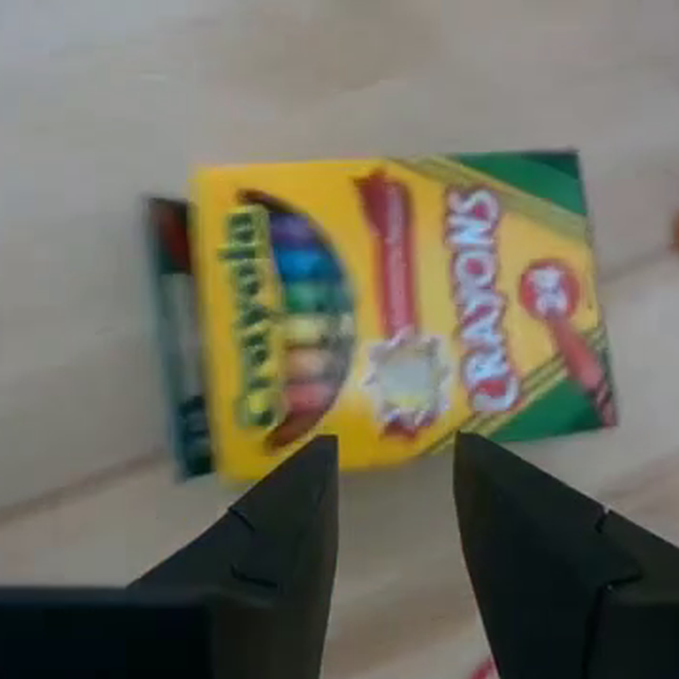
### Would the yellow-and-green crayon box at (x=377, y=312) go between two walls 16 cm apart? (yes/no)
Yes

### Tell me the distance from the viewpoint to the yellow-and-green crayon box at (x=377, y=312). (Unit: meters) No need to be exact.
0.14 m

